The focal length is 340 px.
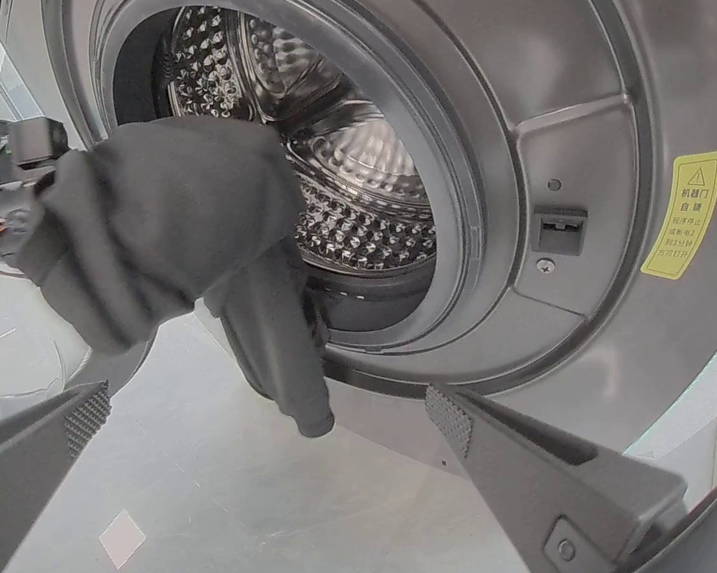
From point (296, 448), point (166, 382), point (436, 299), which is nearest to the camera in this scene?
point (436, 299)

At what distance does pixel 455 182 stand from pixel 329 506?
20.82 inches

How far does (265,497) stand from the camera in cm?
51.4

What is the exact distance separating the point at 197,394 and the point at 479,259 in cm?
69.8

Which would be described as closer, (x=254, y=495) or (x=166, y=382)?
(x=254, y=495)

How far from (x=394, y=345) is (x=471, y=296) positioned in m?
0.094

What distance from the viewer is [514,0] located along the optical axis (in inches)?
3.06

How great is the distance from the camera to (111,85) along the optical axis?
0.173 meters

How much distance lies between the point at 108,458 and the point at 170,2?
2.798 ft

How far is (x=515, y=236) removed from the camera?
0.491 feet

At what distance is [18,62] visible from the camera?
19.1cm

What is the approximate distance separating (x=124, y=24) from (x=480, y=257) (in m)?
0.237

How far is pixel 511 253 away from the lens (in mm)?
158

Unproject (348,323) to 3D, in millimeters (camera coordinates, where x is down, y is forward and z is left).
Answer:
(33, 310, 9)

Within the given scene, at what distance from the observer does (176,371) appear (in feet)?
2.396

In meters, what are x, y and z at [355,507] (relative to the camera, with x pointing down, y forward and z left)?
(0.337, 0.487, -0.013)

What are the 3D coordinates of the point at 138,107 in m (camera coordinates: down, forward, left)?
(-0.157, 0.223, 0.189)

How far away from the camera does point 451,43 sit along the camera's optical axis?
0.098m

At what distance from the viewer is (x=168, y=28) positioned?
0.183m

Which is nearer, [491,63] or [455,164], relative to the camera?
[491,63]

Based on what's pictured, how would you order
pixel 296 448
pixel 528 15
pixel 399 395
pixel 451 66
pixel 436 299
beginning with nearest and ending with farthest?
pixel 528 15 → pixel 451 66 → pixel 436 299 → pixel 399 395 → pixel 296 448

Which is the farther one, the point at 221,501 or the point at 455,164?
the point at 221,501

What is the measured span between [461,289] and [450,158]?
0.079 metres
